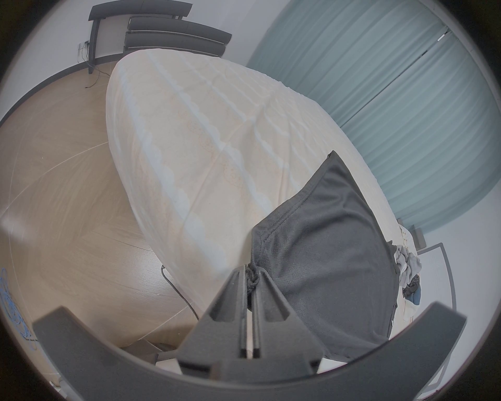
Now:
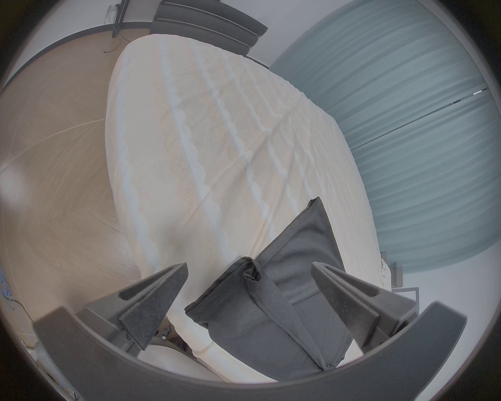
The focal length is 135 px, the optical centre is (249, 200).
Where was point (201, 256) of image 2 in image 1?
[233, 196]
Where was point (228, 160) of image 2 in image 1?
[235, 123]
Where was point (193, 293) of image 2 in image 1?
[232, 237]
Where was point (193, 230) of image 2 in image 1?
[220, 173]
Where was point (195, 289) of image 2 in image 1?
[233, 233]
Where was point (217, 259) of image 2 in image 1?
[249, 200]
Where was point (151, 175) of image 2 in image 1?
[171, 134]
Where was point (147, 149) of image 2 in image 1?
[163, 118]
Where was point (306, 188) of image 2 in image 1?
[310, 150]
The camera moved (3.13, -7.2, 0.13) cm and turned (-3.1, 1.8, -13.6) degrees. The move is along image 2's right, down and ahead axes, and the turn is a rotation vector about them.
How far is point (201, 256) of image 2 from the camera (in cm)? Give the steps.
Match in image 1: (233, 196)
Lens distortion: small
Corrected for the turn = (233, 196) rotated by (3.1, -1.8, 13.6) degrees = (231, 185)
Parallax in y = 185 - 256 = -71 px
Pixels from centre = 185 - 200 = -15 px
Depth = (focal length × move down - pixels from centre × move ahead) / parallax = (135 × (-7.2) - (-15) × 0.13) / (-71) = (-972 - (-1.95)) / (-71) = -970.05 / (-71) = 13.7 cm
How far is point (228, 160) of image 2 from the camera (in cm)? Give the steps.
Match in image 1: (235, 123)
Lens distortion: too large to triangulate
Estimated depth ≈ 17.6 cm
